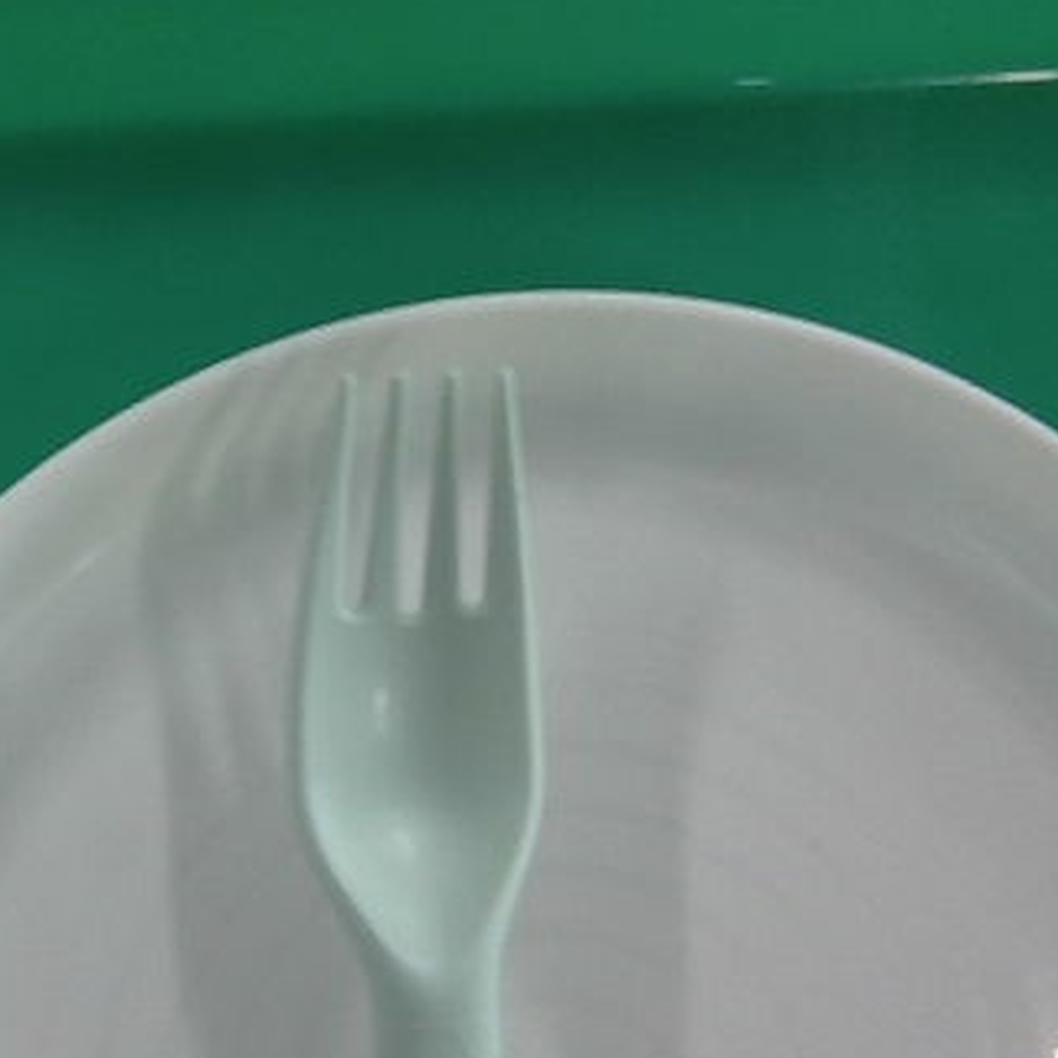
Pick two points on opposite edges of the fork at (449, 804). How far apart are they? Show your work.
Physical span ≈ 2.6 cm
Edges: (299, 804), (538, 804)
Span in the image = 538 − 299 = 239 px
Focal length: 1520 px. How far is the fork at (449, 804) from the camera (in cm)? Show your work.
Depth = focal length × physical span ÷ span in the image = 1520 × 2.6 ÷ 239 = 16.5 cm
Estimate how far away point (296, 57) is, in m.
0.173
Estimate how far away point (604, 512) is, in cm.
17.5
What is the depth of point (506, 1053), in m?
0.171
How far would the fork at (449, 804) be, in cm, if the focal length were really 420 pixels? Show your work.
Depth = focal length × physical span ÷ span in the image = 420 × 2.6 ÷ 239 = 4.6 cm
